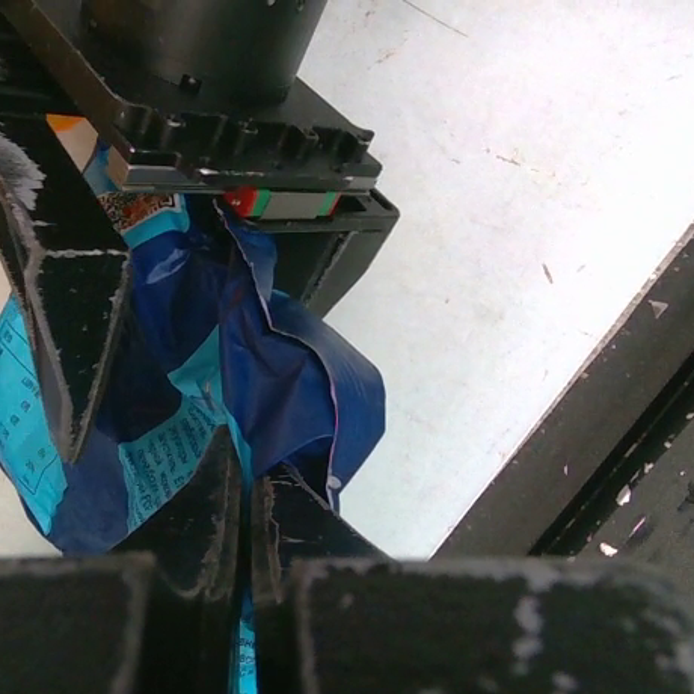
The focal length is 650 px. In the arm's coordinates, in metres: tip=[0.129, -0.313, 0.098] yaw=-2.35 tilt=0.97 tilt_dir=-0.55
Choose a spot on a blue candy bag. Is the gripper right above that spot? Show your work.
Blue candy bag: pixel (218, 334)
Spot straight below the gripper: (332, 426)
Offset right in the image ≈ -0.001 m
Offset up in the image ≈ 0.023 m
Image right, in the arm's axes = (cos(yaw), sin(yaw)) = (cos(-2.35), sin(-2.35)) = (-0.703, -0.711)
Image up, in the arm's axes = (-sin(yaw), cos(yaw)) = (0.711, -0.703)
Move = offset right × image right + offset up × image up = -0.001 × (-0.703, -0.711) + 0.023 × (0.711, -0.703) = (0.017, -0.015) m
Target = tip + move = (0.129, -0.313) + (0.017, -0.015) = (0.146, -0.328) m
Distance to move = √(0.017² + (-0.015)²) = 0.023 m
Lined up (within 0.02 m)? 0.023 ≥ 0.02, so no
